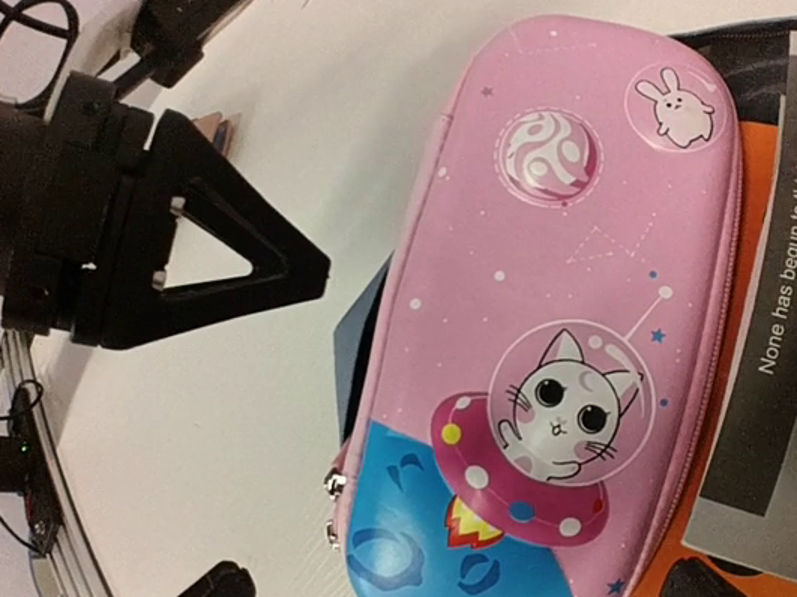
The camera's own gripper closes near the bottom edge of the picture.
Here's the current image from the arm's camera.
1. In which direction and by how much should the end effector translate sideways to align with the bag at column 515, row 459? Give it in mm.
13 millimeters right.
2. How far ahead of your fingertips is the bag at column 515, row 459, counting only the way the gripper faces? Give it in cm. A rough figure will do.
Approx. 5 centimeters.
